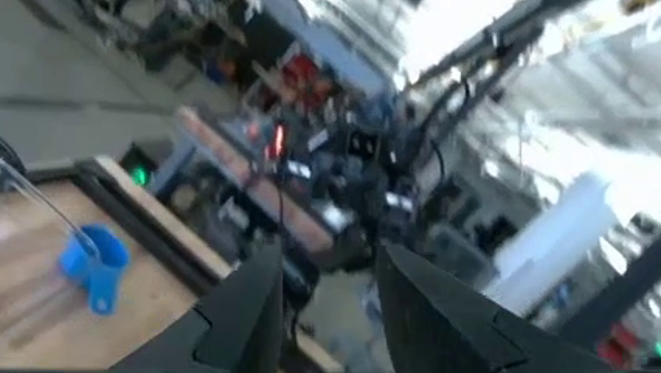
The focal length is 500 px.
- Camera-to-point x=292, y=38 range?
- 4.42m
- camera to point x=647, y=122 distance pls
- 3.61m
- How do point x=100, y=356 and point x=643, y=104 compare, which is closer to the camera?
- point x=100, y=356
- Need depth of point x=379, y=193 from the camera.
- 0.62m
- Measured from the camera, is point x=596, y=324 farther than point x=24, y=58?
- no
